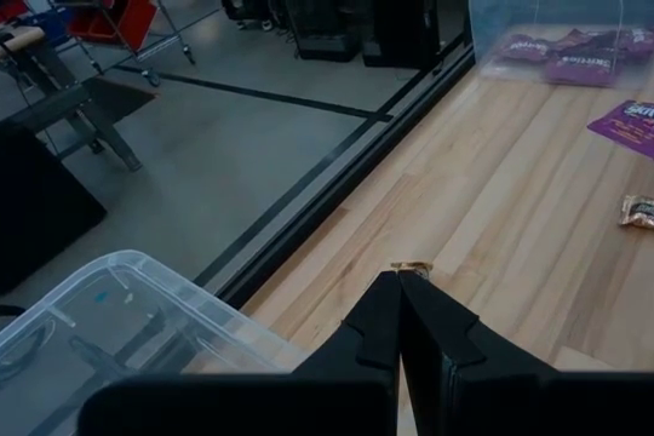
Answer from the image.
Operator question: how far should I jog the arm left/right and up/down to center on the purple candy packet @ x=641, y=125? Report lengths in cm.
right 28, up 1
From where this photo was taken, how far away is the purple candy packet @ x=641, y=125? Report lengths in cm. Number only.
40
